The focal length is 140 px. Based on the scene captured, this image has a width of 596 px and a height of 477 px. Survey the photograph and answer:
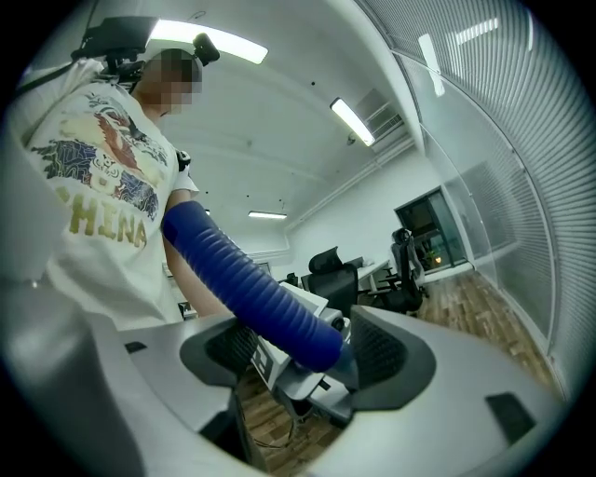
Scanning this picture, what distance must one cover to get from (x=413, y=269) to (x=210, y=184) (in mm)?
4631

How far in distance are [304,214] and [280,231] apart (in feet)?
4.317

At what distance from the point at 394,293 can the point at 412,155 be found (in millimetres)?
3169

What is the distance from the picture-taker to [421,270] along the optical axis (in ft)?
6.688

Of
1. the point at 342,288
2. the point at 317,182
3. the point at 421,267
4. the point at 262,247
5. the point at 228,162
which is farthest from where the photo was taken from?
the point at 262,247

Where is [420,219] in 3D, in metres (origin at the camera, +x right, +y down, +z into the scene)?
(2.776, -0.461, 2.672)

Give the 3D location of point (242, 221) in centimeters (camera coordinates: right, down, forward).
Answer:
(-204.6, -62.9, 469.4)

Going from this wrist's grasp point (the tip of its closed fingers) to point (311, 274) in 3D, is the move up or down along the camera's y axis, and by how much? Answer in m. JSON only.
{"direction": "down", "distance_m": 0.267}

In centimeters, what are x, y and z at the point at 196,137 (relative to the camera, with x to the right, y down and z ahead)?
(-182.8, -179.2, 181.0)

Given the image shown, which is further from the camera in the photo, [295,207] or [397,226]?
[295,207]

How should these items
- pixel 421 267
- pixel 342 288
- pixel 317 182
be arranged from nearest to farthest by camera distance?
pixel 342 288, pixel 421 267, pixel 317 182

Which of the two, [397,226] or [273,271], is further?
[273,271]

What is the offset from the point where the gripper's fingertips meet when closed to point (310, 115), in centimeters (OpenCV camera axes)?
(18.7, -236.6, 202.9)

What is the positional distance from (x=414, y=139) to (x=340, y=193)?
2252 millimetres

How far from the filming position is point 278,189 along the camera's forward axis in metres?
3.905

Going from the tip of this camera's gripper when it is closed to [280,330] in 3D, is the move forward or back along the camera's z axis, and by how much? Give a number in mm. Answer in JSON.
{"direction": "back", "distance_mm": 35}

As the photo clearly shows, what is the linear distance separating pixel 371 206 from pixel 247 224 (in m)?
3.982

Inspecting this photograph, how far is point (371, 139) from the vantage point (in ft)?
6.728

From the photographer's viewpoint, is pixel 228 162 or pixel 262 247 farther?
pixel 262 247

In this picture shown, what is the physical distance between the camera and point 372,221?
334.1 centimetres

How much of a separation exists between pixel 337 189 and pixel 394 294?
3.186 m

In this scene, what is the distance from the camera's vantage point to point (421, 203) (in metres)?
2.590

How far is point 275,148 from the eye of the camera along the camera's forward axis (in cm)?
264.5

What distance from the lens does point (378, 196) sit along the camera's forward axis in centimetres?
317.9

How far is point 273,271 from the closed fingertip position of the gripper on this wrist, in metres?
5.212

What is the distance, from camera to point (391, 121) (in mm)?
2039

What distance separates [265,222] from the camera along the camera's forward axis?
5.261 meters
